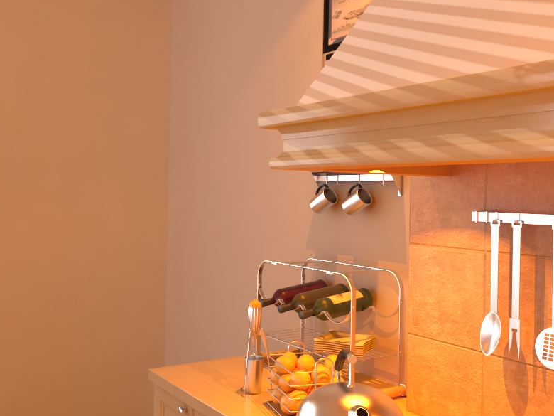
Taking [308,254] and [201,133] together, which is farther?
[201,133]

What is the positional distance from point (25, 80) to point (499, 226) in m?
2.43

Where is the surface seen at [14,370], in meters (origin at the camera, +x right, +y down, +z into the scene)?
(-1.28, 0.80, 3.06)

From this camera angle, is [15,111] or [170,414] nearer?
[170,414]

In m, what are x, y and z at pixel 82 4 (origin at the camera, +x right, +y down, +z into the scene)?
(-1.01, -1.05, 3.19)

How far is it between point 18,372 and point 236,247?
4.14 feet

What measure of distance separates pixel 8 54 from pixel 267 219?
152cm

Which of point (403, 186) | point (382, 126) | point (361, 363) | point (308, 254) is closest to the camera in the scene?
point (382, 126)

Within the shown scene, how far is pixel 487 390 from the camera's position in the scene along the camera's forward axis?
5.27 ft

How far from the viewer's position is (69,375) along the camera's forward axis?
322cm

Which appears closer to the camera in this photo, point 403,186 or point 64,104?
point 403,186

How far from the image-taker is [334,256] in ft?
7.64

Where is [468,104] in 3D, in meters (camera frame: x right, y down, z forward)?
(0.31, -0.17, 1.02)

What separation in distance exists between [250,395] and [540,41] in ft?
4.44

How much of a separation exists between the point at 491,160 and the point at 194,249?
2.39 m

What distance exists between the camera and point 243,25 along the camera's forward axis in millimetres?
2857

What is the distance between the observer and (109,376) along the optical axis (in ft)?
10.9

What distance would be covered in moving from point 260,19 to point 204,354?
163 cm

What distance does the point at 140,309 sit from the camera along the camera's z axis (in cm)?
343

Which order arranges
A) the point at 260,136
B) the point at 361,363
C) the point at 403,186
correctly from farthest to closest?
1. the point at 260,136
2. the point at 361,363
3. the point at 403,186

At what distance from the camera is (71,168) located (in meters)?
3.19

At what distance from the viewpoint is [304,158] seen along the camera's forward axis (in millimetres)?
1351

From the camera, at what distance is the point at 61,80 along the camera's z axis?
3.15m
